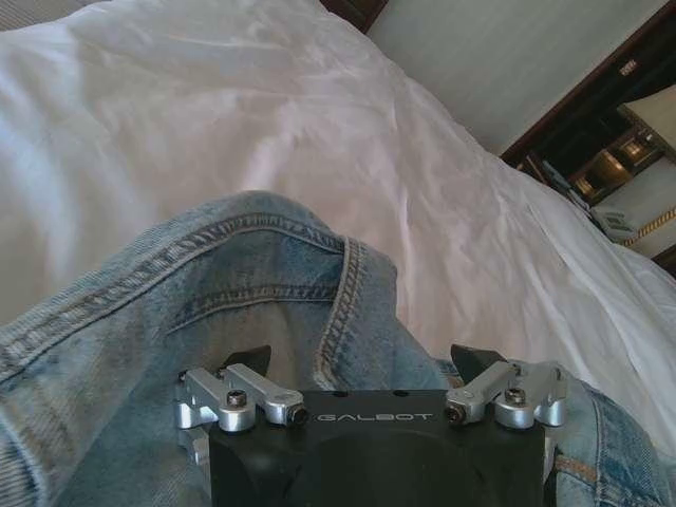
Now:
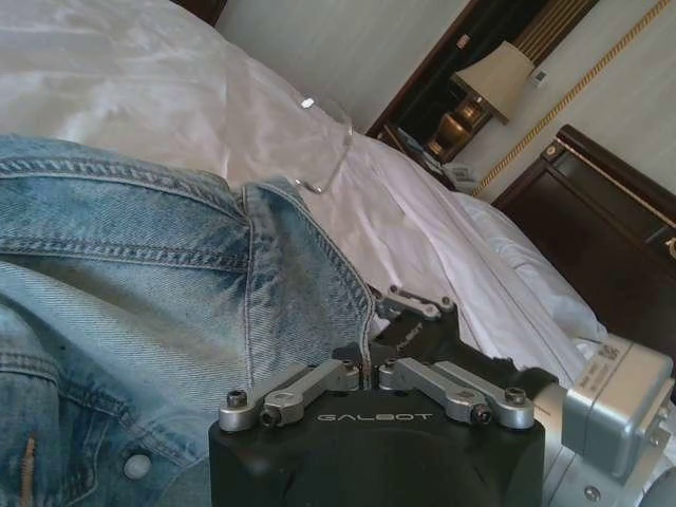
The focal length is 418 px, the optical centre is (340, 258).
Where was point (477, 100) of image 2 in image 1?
[647, 138]
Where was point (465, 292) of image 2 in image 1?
[659, 388]
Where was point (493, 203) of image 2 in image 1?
[654, 258]
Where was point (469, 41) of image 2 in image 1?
[636, 69]
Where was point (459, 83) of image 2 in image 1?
[629, 117]
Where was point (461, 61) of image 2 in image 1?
[619, 90]
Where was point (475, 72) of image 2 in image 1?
[651, 105]
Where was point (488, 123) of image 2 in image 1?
[654, 164]
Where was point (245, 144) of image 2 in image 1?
[418, 179]
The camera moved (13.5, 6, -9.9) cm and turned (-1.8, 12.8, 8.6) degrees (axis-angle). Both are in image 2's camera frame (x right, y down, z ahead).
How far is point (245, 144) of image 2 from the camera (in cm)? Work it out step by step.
Match in image 1: (418, 179)
Lens distortion: small
Corrected for the turn = (418, 179) rotated by (1.8, -12.8, -8.6) degrees = (311, 163)
Disparity in x = 311 − 245 = 66 px
Pixels from centre = 311 − 340 = -29 px
Depth = (focal length × move right − pixels from centre × move ahead) ÷ disparity = (418 × 13.5 − (-29) × (-9.9)) ÷ 66 = (5643 − 287.1) ÷ 66 = 5355.9 ÷ 66 = 81.1 cm
